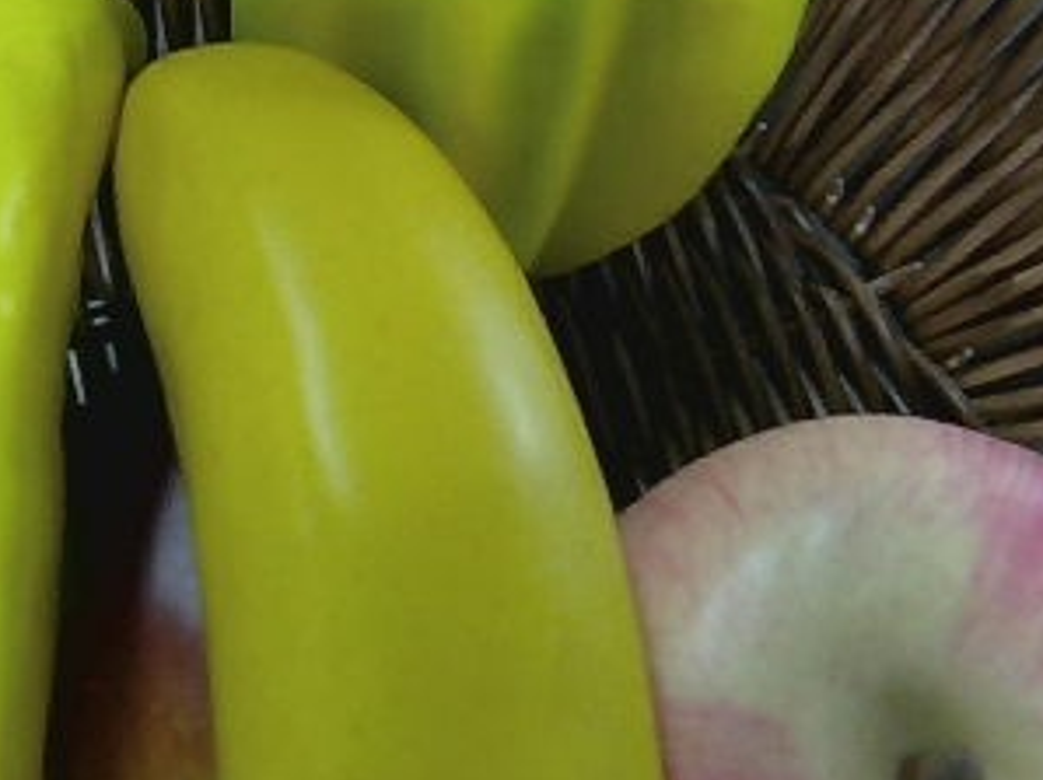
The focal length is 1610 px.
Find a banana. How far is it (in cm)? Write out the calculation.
Position in the image: (435, 722)
Endpoints: (210, 643), (626, 586)
Span in pixels = √((626 - 210)² + (643 - 586)²) = 420 px
Real span ≈ 4.0 cm
Distance from the camera = focal length · real span / span in pixels = 1610 · 4.0 / 420 = 15.3 cm
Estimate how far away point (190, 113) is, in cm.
17.7
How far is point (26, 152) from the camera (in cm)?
17.0
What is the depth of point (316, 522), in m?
0.148
